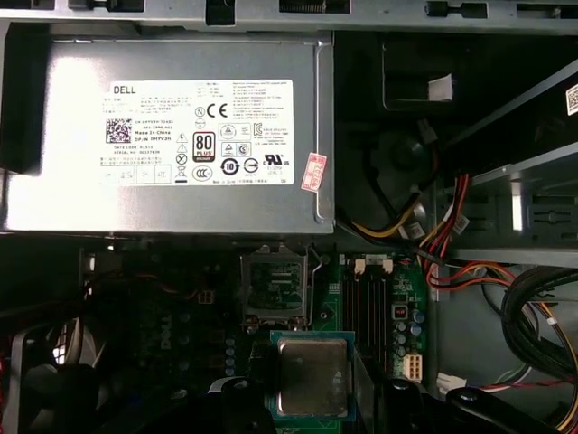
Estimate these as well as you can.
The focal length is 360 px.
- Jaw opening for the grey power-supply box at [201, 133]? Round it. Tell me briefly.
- The width across the grey power-supply box at [201, 133] works out to 8 centimetres.
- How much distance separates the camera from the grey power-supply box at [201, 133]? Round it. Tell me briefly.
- The distance from the camera to the grey power-supply box at [201, 133] is 14 centimetres.
